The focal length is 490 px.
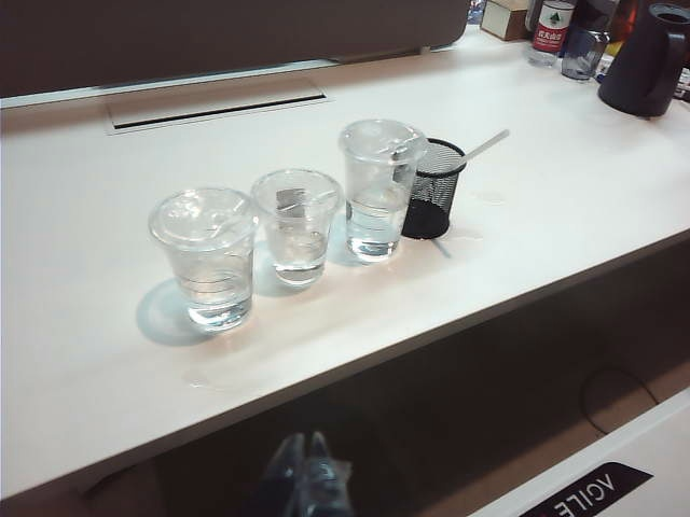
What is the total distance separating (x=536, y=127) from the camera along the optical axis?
899 mm

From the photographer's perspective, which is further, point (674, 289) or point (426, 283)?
point (674, 289)

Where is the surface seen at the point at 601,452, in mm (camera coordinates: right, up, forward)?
(221, -173, 441)

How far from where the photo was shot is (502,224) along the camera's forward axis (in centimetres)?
66.9

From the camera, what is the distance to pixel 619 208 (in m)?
0.72

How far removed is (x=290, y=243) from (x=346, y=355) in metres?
0.13

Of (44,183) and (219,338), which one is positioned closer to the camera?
(219,338)

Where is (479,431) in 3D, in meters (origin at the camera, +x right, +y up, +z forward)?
(0.317, -0.436, 1.246)

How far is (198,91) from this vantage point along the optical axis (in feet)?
3.03

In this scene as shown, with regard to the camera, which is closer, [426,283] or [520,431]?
[426,283]

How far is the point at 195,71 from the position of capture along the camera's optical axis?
935mm

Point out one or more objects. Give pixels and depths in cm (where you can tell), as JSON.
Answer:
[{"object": "white table", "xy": [96, 291], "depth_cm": 53.0}, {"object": "straw", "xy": [485, 144]}, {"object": "medium coffee cup", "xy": [205, 256], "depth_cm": 41.8}]

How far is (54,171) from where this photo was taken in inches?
27.38

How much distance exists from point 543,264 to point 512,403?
821mm

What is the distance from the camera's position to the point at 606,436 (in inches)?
17.99

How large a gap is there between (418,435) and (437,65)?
0.89 meters

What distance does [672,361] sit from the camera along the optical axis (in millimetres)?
1458

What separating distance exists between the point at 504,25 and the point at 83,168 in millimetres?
1043
